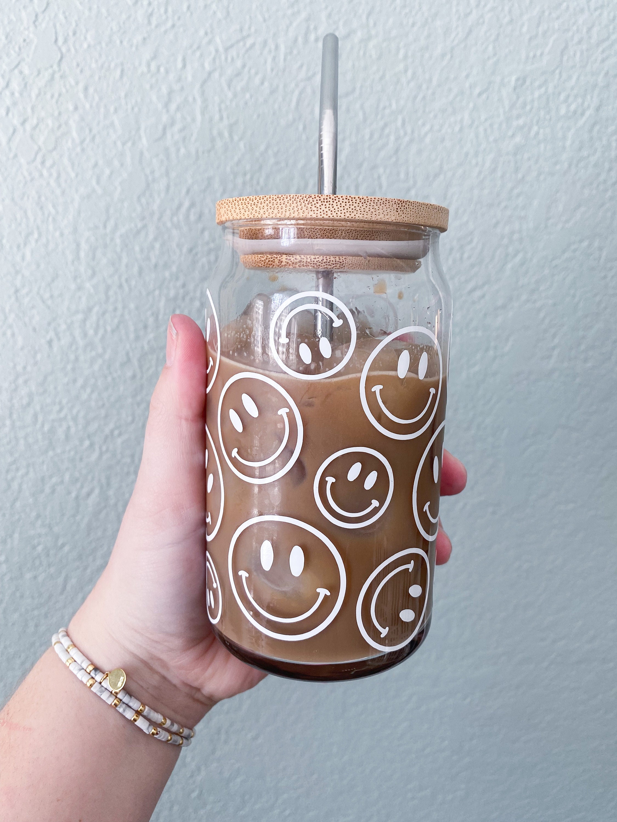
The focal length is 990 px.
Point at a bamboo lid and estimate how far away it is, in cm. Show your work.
Pixel: (331, 209)
Endpoints: (216, 205), (448, 212)
Span in the image = √((448 - 216)² + (212 - 205)²) = 232 px
Real span ≈ 6.5 cm
Distance = focal length × real span / span in the image = 990 × 6.5 / 232 = 27.7 cm
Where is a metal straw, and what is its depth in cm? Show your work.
Pixel: (327, 157)
Endpoints: (325, 337), (330, 34)
Span in the image = √((330 - 325)² + (337 - 34)²) = 303 px
Real span ≈ 9.1 cm
Distance = focal length × real span / span in the image = 990 × 9.1 / 303 = 29.7 cm
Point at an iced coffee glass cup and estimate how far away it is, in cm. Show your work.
Pixel: (324, 431)
Endpoints: (317, 678), (334, 195)
Span in the image = √((334 - 317)² + (678 - 195)²) = 483 px
Real span ≈ 14.3 cm
Distance = focal length × real span / span in the image = 990 × 14.3 / 483 = 29.3 cm
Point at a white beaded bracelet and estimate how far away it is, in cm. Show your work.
Pixel: (118, 694)
Endpoints: (52, 639), (187, 745)
Span in the image = √((187 - 52)² + (745 - 639)²) = 172 px
Real span ≈ 6.1 cm
Distance = focal length × real span / span in the image = 990 × 6.1 / 172 = 35.1 cm
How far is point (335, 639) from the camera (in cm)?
29.6
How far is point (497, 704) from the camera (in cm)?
46.2
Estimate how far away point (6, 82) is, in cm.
37.3
